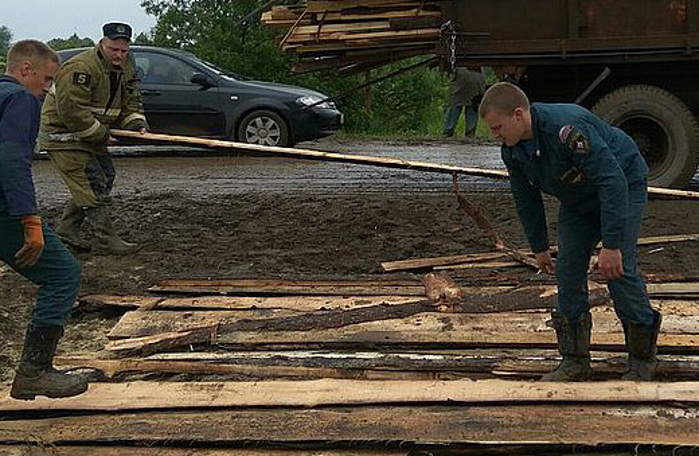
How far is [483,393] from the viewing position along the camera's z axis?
187 inches

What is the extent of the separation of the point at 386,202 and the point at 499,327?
157 inches

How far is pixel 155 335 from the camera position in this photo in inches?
237

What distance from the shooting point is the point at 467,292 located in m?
6.45

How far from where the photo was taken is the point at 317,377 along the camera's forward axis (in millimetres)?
5198

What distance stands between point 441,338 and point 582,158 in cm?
152

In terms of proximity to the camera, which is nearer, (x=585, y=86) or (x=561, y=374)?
(x=561, y=374)

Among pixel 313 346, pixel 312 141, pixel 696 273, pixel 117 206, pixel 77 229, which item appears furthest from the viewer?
pixel 312 141

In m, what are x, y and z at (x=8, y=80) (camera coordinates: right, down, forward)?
(-1.57, -0.69, 4.81)

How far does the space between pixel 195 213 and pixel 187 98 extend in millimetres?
4853

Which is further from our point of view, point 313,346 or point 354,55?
point 354,55

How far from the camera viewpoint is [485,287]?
6639 millimetres

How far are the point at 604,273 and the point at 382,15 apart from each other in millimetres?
5705

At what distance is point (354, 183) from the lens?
1154cm

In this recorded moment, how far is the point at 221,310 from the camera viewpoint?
21.1 ft

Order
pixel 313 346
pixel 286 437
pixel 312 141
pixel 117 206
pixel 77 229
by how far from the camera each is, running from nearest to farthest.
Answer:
pixel 286 437, pixel 313 346, pixel 77 229, pixel 117 206, pixel 312 141

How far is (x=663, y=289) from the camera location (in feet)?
20.5

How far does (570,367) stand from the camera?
5.04 m

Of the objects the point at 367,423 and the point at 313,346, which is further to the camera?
the point at 313,346

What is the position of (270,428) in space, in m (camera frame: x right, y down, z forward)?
(-0.34, 0.88, 4.55)

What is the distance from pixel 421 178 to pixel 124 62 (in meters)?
4.81

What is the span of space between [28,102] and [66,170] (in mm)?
3211

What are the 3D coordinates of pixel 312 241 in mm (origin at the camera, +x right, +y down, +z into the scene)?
(-298, 107, 8410)
